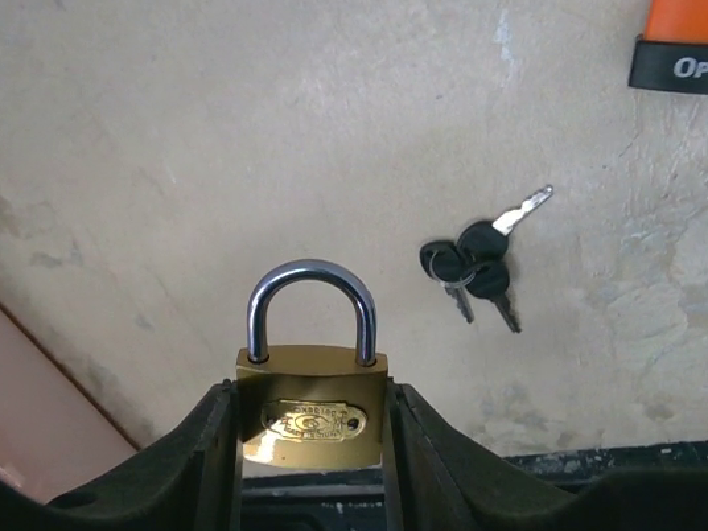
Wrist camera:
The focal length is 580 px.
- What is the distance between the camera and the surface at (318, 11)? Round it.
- Roughly 26 centimeters.
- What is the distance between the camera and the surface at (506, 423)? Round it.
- Roughly 36 centimeters.
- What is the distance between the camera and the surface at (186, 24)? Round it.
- Roughly 28 centimeters.
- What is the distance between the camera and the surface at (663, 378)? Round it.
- Roughly 30 centimeters.
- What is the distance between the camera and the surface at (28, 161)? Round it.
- Roughly 39 centimeters.
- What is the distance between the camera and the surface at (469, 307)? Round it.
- Roughly 32 centimeters.
